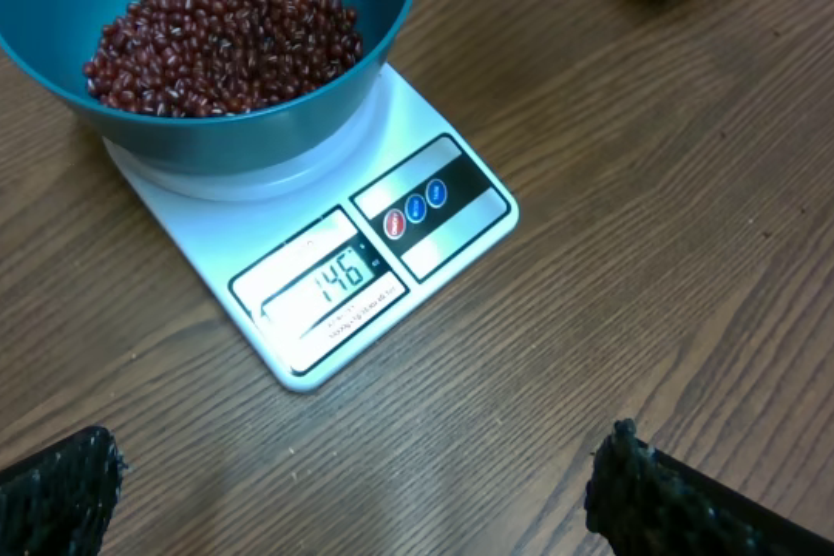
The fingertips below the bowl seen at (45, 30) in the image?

yes

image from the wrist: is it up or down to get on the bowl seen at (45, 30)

up

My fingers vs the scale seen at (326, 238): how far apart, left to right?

left 18 mm

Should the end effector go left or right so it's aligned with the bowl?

left

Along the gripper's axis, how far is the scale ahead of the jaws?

156 mm

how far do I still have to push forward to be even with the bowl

161 mm

